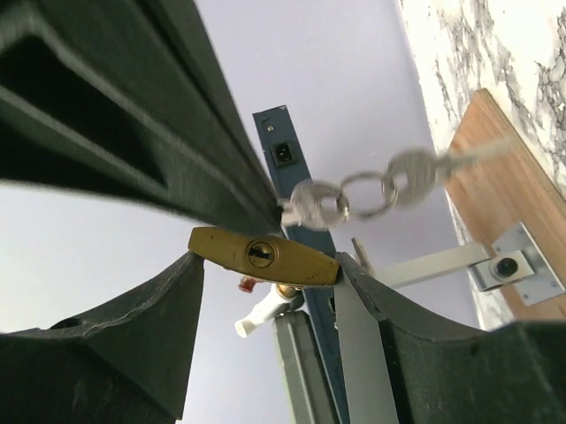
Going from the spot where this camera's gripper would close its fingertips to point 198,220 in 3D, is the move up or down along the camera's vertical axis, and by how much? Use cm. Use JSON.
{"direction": "up", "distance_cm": 1.7}

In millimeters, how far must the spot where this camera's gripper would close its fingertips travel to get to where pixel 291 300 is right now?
241

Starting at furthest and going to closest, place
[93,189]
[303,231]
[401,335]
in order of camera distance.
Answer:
[303,231], [93,189], [401,335]

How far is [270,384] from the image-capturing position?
0.731 metres

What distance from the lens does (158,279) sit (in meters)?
0.108

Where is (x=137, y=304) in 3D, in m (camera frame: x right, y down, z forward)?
(-0.038, 0.022, 0.088)

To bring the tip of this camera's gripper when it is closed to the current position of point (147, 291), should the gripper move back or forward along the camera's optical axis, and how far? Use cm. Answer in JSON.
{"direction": "back", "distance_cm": 5.2}

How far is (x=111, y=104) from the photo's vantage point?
0.078 meters

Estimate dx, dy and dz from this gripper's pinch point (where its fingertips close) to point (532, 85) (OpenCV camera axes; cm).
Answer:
(28.1, -16.4, 23.1)

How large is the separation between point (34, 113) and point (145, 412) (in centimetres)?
7.0

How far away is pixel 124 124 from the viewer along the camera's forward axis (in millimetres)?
83

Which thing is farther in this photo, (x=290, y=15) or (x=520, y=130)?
(x=290, y=15)

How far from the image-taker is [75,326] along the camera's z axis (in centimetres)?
7.1

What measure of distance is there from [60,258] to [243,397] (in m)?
0.466

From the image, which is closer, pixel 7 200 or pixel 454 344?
pixel 454 344

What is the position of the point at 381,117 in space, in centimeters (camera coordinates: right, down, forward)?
(18.8, -19.4, 67.5)

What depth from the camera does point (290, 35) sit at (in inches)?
25.77

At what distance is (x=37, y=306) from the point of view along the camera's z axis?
0.674m

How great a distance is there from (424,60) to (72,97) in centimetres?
65.5

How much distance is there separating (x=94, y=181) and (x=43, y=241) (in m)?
0.693

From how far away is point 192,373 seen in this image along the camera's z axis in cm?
72.3

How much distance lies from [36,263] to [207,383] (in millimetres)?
415

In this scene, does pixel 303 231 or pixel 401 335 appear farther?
pixel 303 231

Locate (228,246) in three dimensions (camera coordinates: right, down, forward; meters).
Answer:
(-0.021, 0.011, 0.129)

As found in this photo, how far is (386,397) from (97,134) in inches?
3.38

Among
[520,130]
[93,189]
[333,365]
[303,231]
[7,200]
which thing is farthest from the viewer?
[7,200]

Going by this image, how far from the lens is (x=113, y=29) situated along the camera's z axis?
0.061 meters
